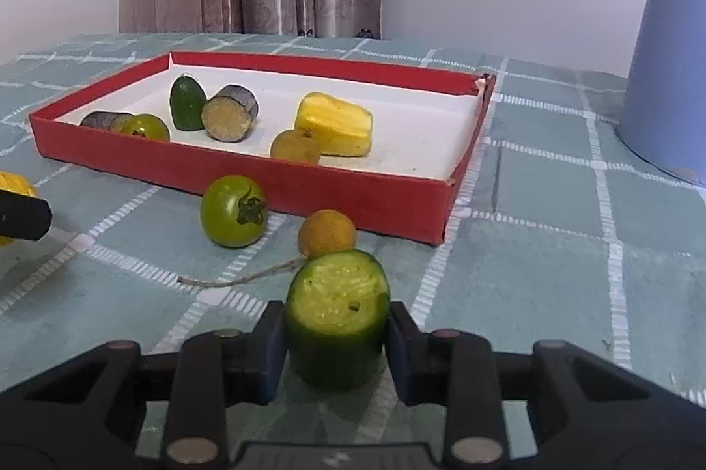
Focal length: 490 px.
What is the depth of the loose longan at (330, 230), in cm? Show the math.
True span ≈ 2.7 cm
Endpoints: (297, 239), (353, 225)
Span in the image = √((353 - 297)² + (239 - 225)²) = 58 px
Distance = focal length · true span / span in the image = 490 · 2.7 / 58 = 22.8 cm
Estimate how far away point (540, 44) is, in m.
1.092
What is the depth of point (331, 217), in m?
0.220
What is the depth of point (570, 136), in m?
0.361
